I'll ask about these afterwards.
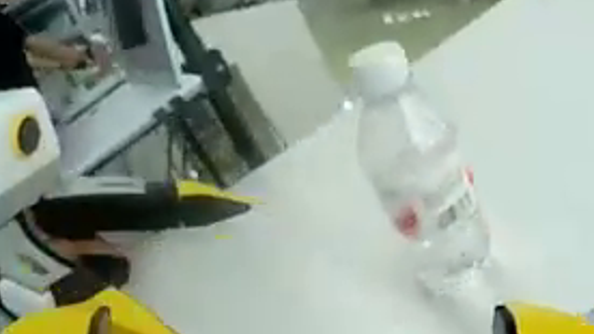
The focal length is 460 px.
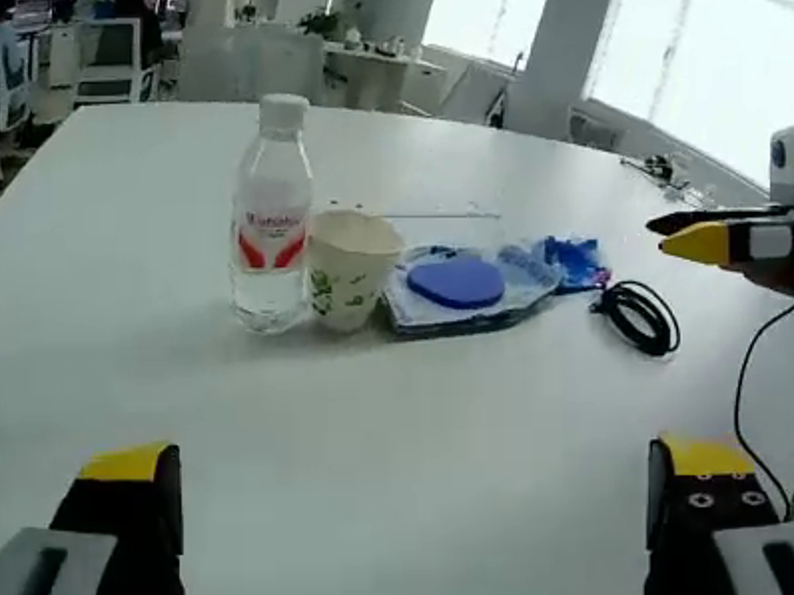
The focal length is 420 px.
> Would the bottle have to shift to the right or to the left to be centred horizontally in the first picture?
left
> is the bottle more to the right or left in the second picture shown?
left
